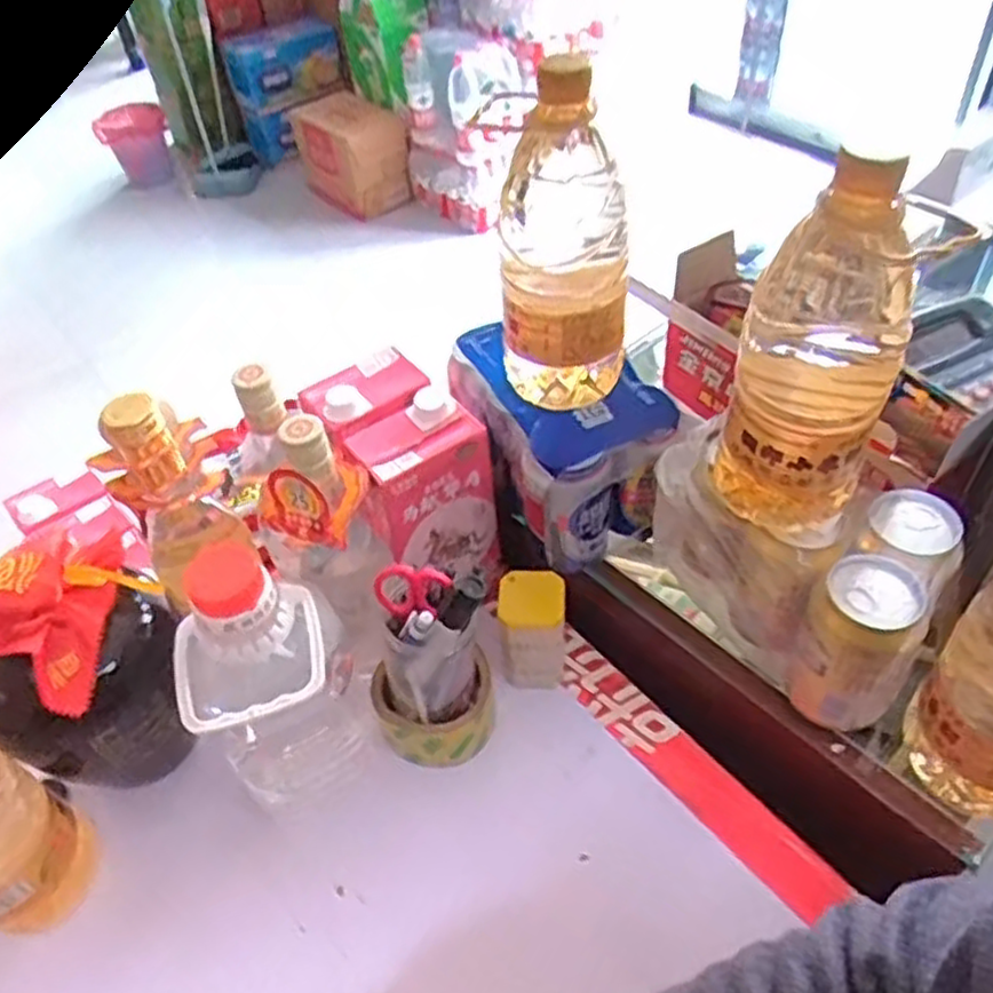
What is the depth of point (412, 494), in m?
0.604
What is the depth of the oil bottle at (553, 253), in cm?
53.7
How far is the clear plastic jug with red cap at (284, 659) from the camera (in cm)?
54.2
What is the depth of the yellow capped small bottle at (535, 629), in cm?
64.5
